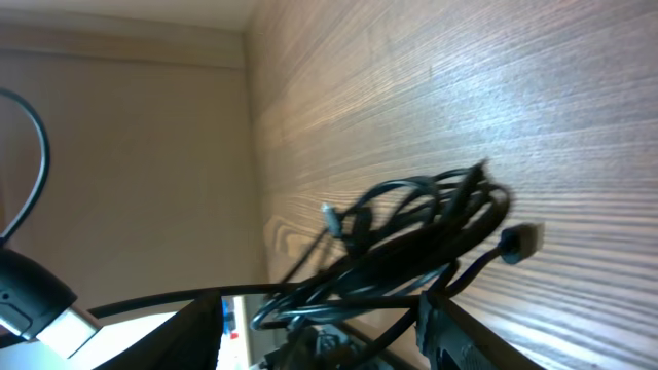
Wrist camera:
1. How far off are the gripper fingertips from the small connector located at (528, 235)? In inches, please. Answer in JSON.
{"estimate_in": 9.9}
